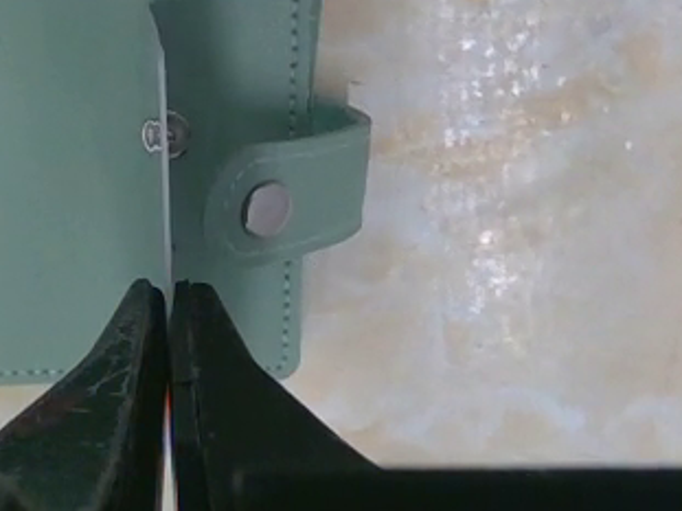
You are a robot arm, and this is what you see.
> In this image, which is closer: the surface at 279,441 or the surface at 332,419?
It's the surface at 279,441.
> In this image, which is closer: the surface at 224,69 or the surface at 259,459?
It's the surface at 259,459.
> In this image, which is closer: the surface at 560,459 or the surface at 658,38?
It's the surface at 658,38.
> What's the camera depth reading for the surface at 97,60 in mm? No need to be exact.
The surface at 97,60 sits about 166 mm away.
